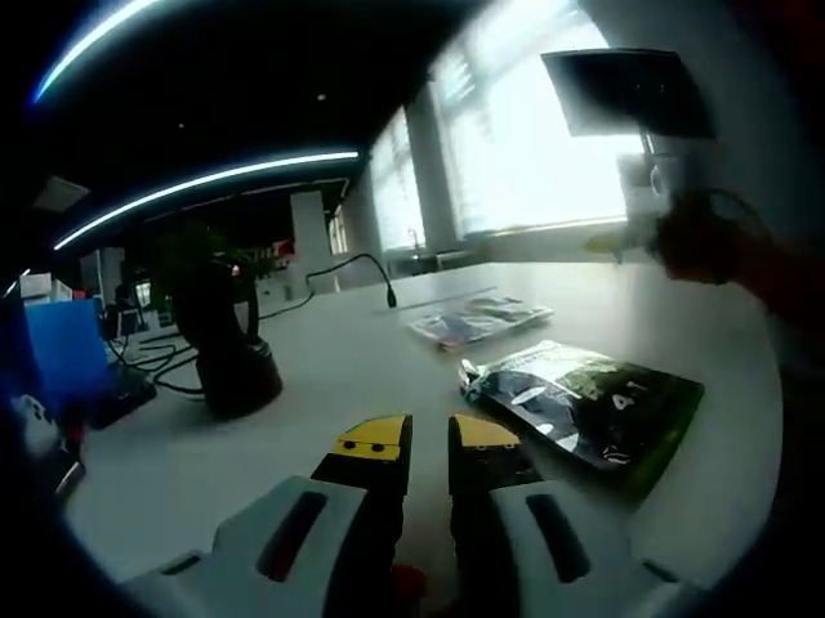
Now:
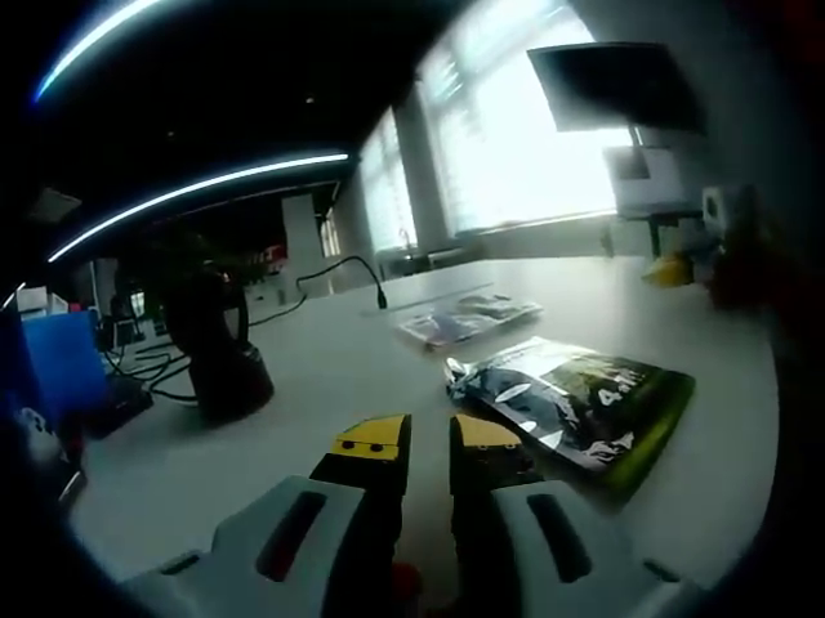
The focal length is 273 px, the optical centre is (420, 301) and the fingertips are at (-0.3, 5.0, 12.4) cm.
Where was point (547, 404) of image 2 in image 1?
[561, 408]
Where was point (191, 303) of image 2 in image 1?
[202, 294]
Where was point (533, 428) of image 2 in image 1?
[549, 430]
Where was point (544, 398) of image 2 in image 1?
[558, 401]
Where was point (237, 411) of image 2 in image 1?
[245, 406]
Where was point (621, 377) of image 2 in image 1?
[634, 383]
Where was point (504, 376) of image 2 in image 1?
[517, 379]
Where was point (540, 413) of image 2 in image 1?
[555, 416]
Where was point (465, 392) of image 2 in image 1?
[480, 393]
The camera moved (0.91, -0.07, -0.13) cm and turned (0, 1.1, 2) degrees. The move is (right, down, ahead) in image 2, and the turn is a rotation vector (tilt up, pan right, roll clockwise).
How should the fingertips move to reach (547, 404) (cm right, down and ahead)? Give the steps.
Match in image 1: (561, 408)
Lens distortion: too large to triangulate
Estimated depth ≈ 14.5 cm
Right of the camera ≈ 7.7 cm
Down from the camera ≈ 6.3 cm
From the fingertips = (right, down, depth) - fingertips = (7.7, 6.3, 14.5) - (-0.3, 5.0, 12.4) = (8.0, 1.3, 2.1) cm
Would closing now pinch that exact spot? no
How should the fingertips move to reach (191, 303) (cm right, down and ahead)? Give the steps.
Match in image 1: (202, 294)
Lens distortion: too large to triangulate
Estimated depth ≈ 18.6 cm
Right of the camera ≈ -21.2 cm
Down from the camera ≈ 0.2 cm
From the fingertips = (right, down, depth) - fingertips = (-21.2, 0.2, 18.6) - (-0.3, 5.0, 12.4) = (-20.9, -4.8, 6.2) cm
Would closing now pinch that exact spot? no
